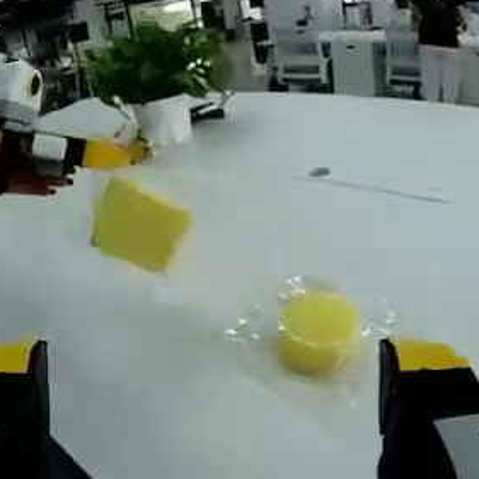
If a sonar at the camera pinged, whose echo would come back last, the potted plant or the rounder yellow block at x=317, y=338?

the potted plant

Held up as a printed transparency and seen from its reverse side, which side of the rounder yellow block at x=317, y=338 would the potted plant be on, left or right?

right

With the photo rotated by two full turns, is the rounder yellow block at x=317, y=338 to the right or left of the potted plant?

right

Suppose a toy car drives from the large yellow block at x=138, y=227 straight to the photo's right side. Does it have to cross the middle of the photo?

yes

